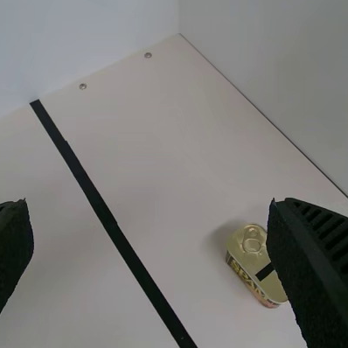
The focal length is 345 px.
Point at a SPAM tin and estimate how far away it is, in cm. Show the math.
Pixel: (255, 260)
Endpoints: (240, 227), (265, 305)
Apparent size = √((265 − 240)² + (305 − 227)²) = 82 px
Actual size ≈ 10.0 cm
Depth = focal length × actual size ÷ apparent size = 345 × 10.0 ÷ 82 = 42.1 cm
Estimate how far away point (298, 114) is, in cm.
51.2
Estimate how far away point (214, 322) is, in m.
0.427
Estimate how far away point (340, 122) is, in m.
0.452
